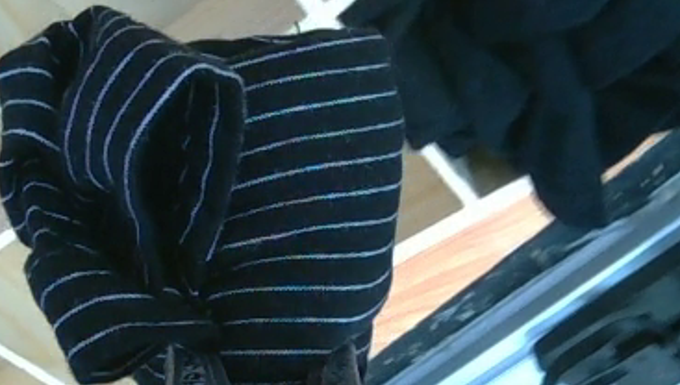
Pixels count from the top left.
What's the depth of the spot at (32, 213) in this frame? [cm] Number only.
12.5

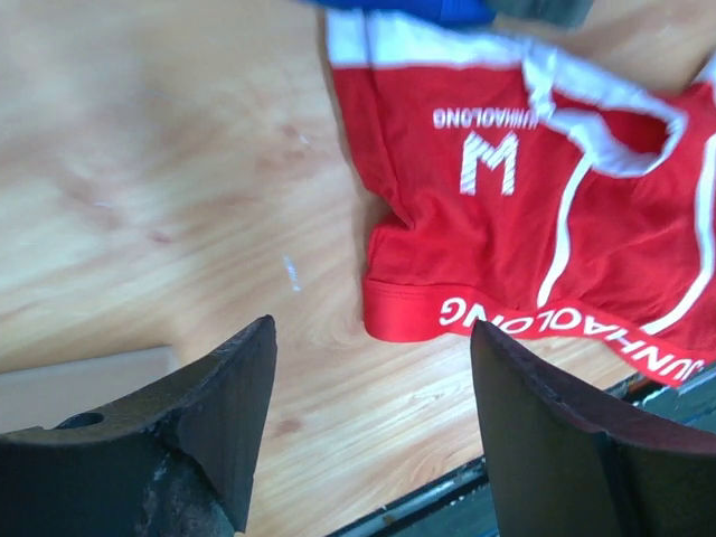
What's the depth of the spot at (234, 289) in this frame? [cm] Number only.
24.9

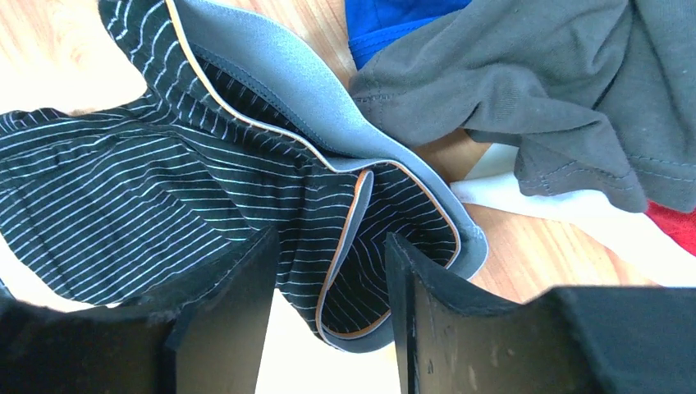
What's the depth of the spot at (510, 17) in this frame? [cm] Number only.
10.5

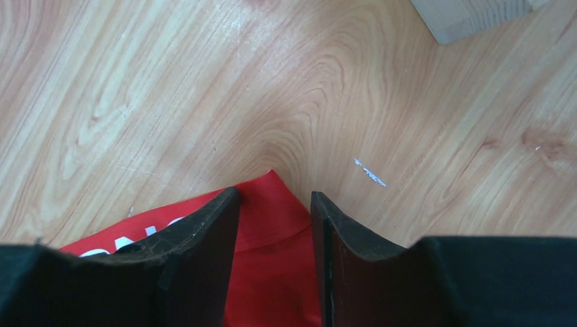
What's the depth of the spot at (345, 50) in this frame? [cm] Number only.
14.2

